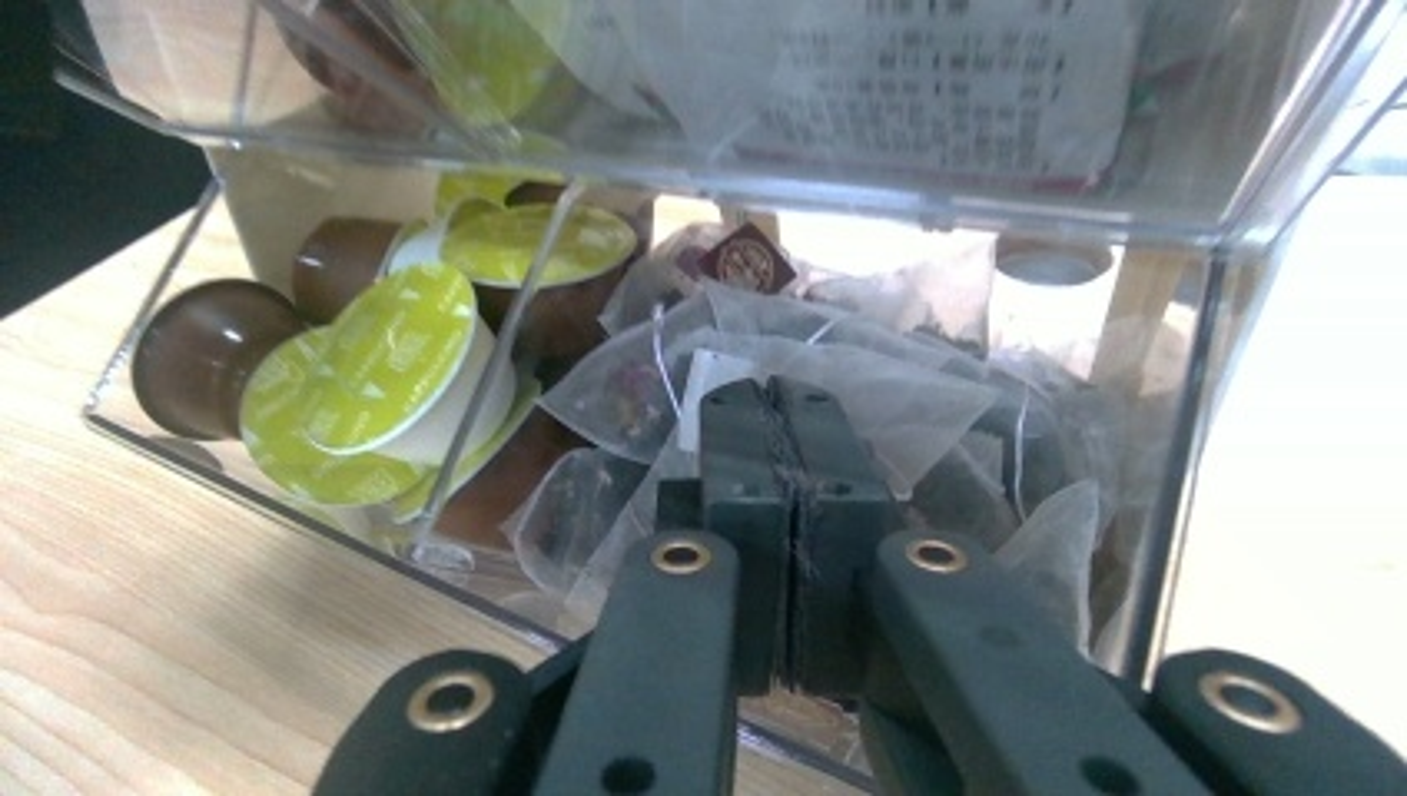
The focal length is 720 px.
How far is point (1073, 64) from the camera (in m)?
0.08
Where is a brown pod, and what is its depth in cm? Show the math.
Pixel: (227, 323)
Edges: (162, 427), (252, 283)
Apparent size = sqrt((252 - 162)**2 + (427 - 283)**2) = 170 px
True size ~ 4.9 cm
Distance = focal length * true size / apparent size = 720 * 4.9 / 170 = 20.8 cm
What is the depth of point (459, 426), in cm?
16.6
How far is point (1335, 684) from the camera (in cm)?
17.3
